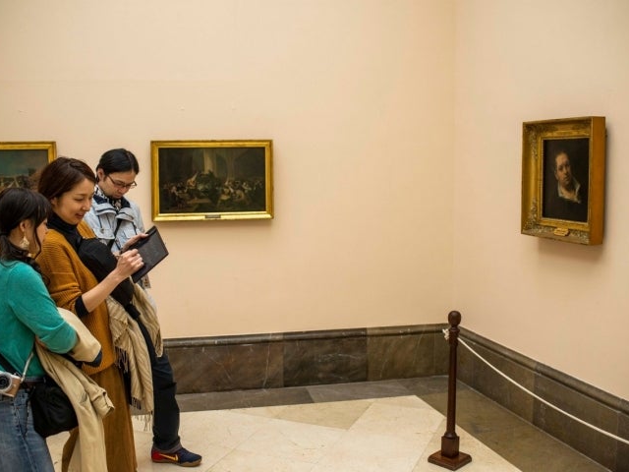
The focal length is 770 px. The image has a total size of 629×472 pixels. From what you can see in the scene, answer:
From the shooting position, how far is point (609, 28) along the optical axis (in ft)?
19.8

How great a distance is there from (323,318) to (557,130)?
3357mm

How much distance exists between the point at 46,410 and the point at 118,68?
4.80 m

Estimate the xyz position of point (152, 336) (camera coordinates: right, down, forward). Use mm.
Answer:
(-1170, 729, 5533)

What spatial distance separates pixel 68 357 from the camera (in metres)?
4.11

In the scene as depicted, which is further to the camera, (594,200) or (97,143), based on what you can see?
(97,143)

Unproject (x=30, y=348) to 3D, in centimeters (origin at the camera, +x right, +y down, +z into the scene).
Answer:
(-145, 58, 390)

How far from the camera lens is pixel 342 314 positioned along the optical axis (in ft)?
28.3

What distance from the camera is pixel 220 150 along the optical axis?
8.08 meters

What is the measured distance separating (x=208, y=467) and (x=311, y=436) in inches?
42.2

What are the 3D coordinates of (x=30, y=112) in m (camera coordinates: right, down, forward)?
(-2.87, -1.25, 7.72)

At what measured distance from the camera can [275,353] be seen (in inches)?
332

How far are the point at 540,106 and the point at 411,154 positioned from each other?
6.18 ft

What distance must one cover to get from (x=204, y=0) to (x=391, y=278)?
12.0 ft

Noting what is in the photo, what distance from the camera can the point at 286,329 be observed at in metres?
8.49

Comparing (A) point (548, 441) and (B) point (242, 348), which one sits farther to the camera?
(B) point (242, 348)

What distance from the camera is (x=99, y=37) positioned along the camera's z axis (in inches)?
307

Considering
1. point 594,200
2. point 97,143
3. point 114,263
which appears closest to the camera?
point 114,263

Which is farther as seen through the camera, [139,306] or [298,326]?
[298,326]

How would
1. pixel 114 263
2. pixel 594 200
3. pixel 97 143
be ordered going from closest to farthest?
pixel 114 263
pixel 594 200
pixel 97 143

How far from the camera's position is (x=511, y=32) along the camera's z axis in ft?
24.4

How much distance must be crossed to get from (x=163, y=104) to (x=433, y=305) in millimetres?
3777

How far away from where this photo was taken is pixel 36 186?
452 cm
